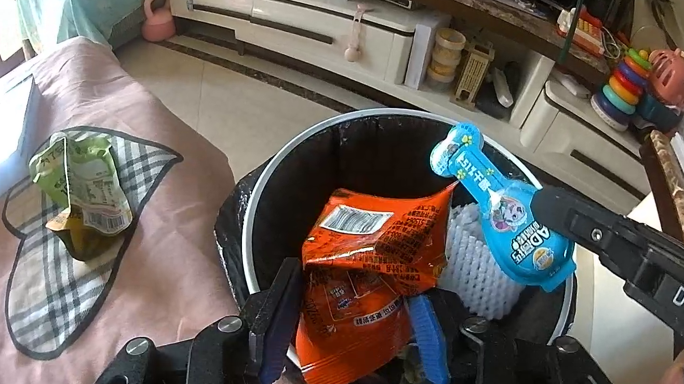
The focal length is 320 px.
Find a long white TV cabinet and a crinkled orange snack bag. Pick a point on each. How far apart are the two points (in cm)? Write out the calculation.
Long white TV cabinet: pixel (313, 25), depth ≈ 93.8 cm
Crinkled orange snack bag: pixel (365, 254), depth ≈ 9.4 cm
Gap in the image plane ≈ 54.4 cm
Depth gap = 93.8 - 9.4 = 84.4 cm
Distance = √(gap in the image plane² + depth gap²) = √(54.4² + 84.4²) = 100.4 cm
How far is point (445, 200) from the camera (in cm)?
10.1
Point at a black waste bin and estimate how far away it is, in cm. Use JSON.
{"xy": [262, 217], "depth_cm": 17.2}
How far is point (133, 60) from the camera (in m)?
1.137
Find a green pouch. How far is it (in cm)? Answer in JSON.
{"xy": [80, 186], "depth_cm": 15.6}
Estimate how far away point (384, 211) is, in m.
0.108
